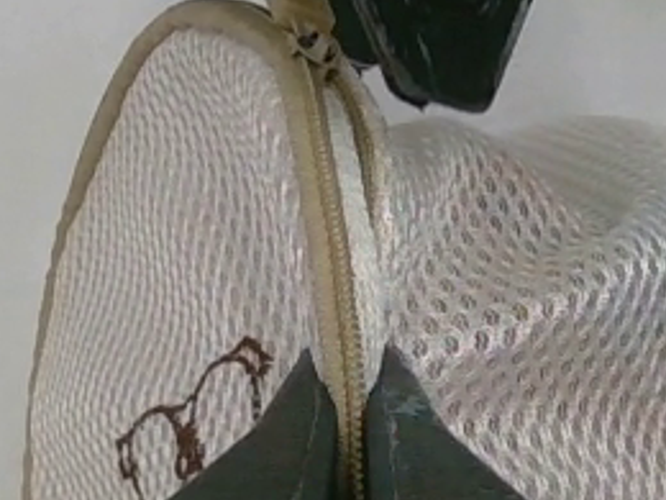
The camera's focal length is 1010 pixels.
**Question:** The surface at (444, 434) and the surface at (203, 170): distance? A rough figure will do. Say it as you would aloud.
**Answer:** nine centimetres

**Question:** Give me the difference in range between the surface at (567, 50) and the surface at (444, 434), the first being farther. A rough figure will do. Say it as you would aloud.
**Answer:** twenty-eight centimetres

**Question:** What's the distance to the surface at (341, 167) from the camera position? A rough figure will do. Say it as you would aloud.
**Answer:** fourteen centimetres

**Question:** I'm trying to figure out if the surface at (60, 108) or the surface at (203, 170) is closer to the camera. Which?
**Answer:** the surface at (203, 170)

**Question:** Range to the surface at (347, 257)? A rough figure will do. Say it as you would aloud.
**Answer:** thirteen centimetres

